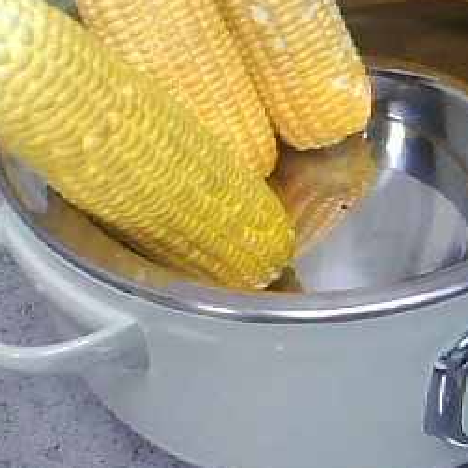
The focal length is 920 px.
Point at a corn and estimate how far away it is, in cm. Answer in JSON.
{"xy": [17, 66], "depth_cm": 25.0}
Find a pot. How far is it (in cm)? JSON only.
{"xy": [465, 299], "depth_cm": 27.0}
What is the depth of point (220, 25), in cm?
36.0
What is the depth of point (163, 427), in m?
0.334
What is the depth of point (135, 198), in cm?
29.2
